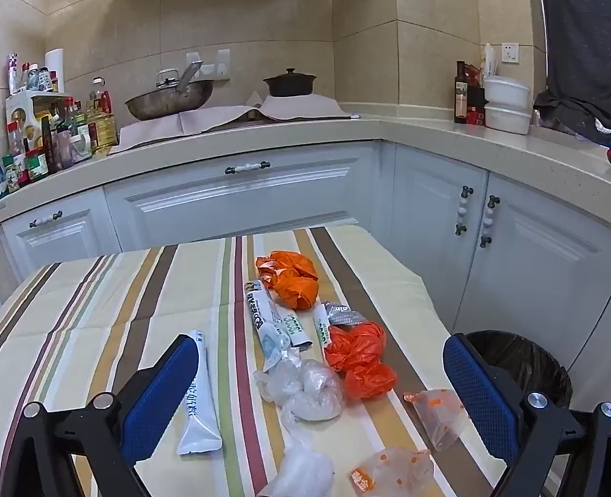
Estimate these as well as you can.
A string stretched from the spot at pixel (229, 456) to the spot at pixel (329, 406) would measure ninety-four millimetres.
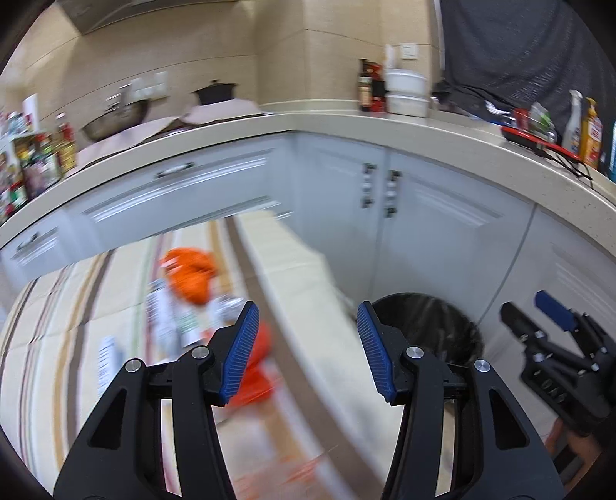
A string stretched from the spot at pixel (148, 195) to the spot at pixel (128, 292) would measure four hundred twenty millimetres.
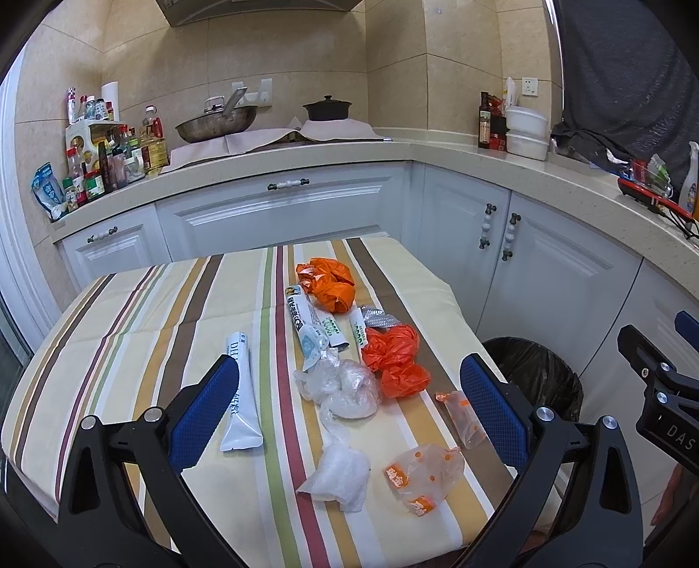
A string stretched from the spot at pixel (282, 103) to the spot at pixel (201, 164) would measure six hundred eighty-one millimetres.
